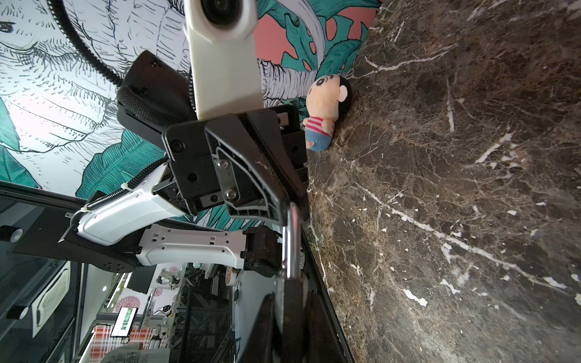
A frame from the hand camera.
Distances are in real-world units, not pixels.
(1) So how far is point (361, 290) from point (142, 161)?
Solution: ~26.1 in.
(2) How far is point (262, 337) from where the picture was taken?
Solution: ~2.6 in.
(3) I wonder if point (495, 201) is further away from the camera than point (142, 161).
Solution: No.
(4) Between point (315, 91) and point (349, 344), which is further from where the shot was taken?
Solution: Point (315, 91).
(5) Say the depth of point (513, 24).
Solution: ~9.6 in.
